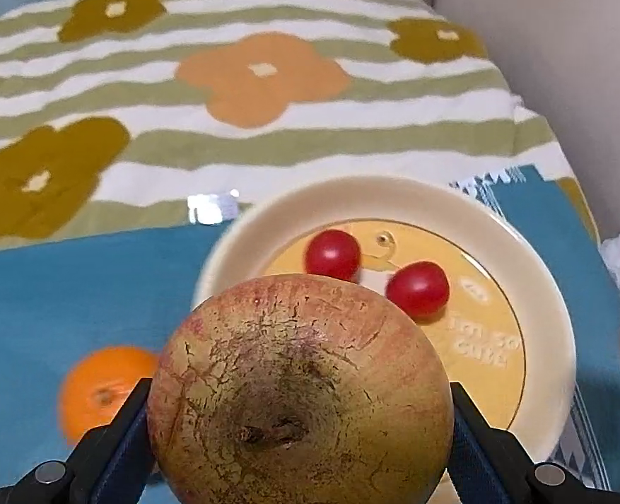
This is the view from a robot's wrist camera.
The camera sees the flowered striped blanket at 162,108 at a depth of 24.4in.
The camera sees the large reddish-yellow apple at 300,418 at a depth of 3.0in.
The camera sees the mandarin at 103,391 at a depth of 6.1in.
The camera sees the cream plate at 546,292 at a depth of 8.8in.
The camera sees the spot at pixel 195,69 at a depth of 26.9in.
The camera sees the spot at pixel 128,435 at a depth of 3.2in.
